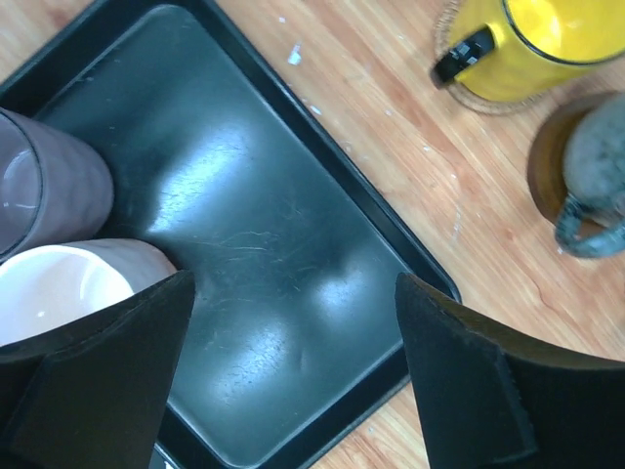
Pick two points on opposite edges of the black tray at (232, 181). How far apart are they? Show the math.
Physical size: about 33.8 cm
Opposite edges: (41, 51), (357, 423)
Apparent size = sqrt((357 - 41)^2 + (423 - 51)^2) = 488 px
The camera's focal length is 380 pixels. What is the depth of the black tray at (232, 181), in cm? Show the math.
Depth = focal length * physical size / apparent size = 380 * 33.8 / 488 = 26.3 cm
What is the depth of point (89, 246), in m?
0.21
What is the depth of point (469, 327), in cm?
8.9
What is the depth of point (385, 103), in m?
0.28
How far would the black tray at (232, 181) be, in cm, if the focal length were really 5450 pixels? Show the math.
Depth = focal length * physical size / apparent size = 5450 * 33.8 / 488 = 377.5 cm
